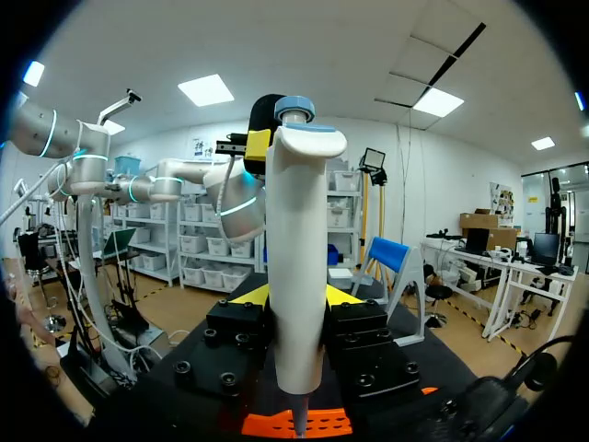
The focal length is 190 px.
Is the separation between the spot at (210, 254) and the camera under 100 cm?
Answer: No.
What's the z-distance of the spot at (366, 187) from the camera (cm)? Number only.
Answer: 209
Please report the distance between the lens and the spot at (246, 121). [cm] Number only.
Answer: 278
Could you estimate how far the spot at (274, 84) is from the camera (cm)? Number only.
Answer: 195
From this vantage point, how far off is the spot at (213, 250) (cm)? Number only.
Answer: 229
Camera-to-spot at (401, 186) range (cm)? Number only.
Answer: 264
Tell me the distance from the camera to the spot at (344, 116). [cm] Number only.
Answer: 267
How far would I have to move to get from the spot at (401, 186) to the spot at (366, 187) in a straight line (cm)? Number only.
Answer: 98
